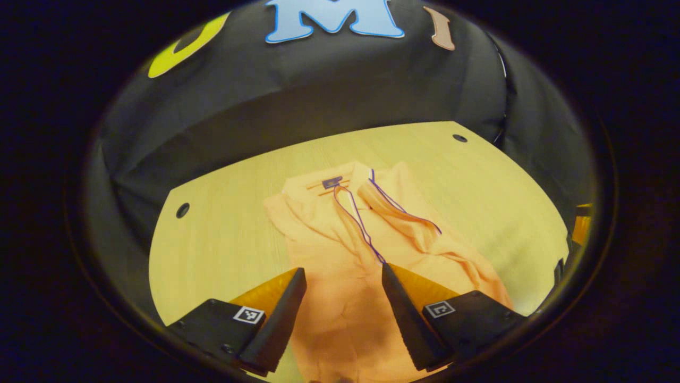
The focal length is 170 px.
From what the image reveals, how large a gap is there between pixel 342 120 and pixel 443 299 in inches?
19.87

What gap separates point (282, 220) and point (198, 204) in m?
0.26

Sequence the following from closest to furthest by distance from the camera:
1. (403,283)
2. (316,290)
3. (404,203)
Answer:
(403,283), (316,290), (404,203)

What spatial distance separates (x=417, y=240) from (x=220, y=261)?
303mm

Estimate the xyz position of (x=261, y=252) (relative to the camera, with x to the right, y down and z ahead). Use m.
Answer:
(-0.119, 0.098, 0.225)

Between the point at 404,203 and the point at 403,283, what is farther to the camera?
the point at 404,203

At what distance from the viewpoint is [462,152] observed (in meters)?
0.37

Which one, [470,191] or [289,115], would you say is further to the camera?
[289,115]

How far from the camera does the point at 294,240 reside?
0.24 m

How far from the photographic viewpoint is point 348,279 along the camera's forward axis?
0.613ft

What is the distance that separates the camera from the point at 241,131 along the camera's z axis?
0.39 metres

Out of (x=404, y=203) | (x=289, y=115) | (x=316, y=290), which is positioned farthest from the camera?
(x=289, y=115)

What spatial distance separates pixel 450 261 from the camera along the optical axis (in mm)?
174

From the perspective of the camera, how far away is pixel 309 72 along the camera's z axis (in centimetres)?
32.5

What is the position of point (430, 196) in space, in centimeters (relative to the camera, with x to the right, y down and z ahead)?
(15.1, 0.2, 25.8)

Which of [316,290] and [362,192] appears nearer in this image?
[316,290]

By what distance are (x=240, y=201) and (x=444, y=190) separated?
393 mm

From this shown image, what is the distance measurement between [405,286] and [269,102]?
49.5 cm

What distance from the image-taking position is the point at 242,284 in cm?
18.5

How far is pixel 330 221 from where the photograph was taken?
9.69 inches

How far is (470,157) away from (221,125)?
69.4 centimetres

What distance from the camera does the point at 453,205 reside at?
238 millimetres

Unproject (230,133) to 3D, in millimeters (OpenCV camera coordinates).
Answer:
(-310, -198, 379)
